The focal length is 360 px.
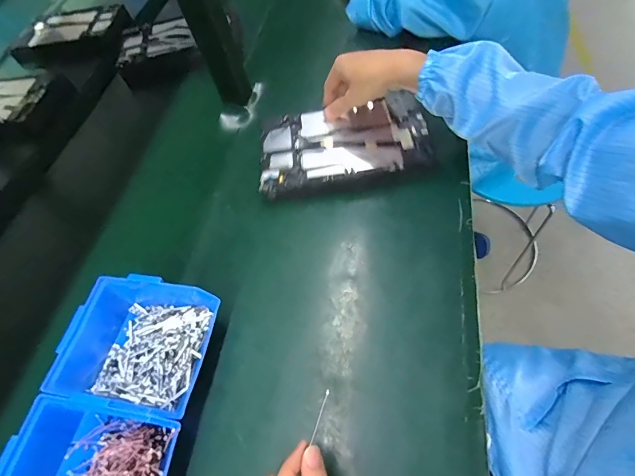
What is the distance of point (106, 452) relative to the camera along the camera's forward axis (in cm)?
33.9

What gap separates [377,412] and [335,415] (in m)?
0.042

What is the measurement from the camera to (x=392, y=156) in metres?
0.488

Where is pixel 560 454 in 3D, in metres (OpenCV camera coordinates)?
(0.252, 0.224, 0.370)

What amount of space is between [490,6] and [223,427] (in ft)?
2.400

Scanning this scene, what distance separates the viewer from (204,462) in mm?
341

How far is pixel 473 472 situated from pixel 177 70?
79.2 cm

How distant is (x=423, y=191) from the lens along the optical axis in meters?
0.465

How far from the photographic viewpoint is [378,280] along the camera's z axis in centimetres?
42.0

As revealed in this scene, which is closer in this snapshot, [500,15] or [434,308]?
[434,308]

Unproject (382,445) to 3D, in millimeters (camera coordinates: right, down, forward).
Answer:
(61, 194, 333)

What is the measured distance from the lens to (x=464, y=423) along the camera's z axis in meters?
0.335

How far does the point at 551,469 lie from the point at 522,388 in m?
0.099

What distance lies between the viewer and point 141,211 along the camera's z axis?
0.535 meters

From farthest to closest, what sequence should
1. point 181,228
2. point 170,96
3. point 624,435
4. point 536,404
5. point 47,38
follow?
point 47,38
point 170,96
point 181,228
point 536,404
point 624,435

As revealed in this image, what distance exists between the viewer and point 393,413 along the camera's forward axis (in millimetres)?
344

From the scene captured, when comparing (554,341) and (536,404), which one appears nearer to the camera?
(536,404)

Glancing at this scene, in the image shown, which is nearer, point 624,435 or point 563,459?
point 624,435

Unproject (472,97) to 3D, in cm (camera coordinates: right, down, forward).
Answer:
(17.6, -16.0, 40.8)

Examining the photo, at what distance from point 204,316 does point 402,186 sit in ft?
0.948

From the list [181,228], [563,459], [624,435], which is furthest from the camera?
[181,228]

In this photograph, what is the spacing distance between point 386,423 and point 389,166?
1.013 feet

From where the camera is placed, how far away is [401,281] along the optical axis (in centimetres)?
41.9
